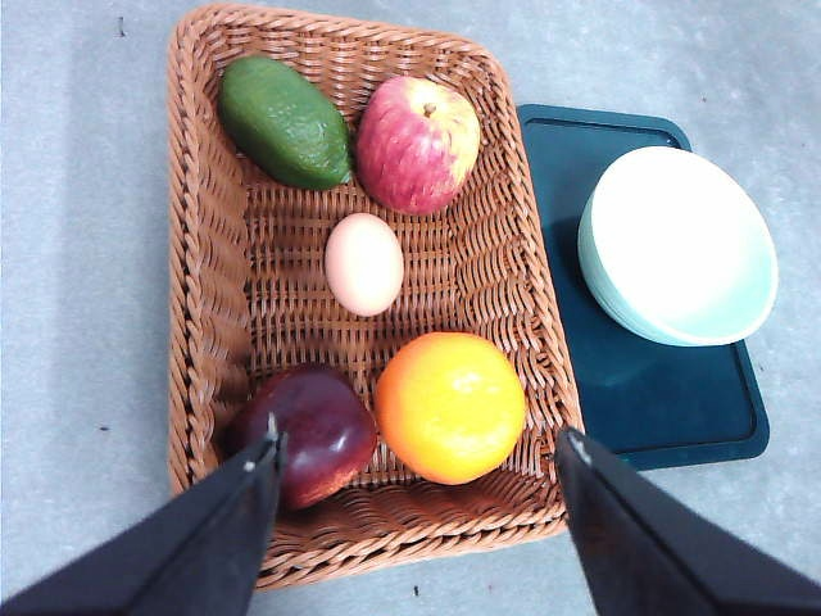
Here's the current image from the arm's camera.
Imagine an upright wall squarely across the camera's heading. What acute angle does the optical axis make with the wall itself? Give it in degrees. approximately 25°
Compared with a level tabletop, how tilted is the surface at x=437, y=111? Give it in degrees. approximately 17°
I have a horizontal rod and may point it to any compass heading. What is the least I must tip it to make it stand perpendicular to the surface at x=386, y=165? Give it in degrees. approximately 17°
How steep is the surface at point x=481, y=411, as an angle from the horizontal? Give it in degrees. approximately 6°
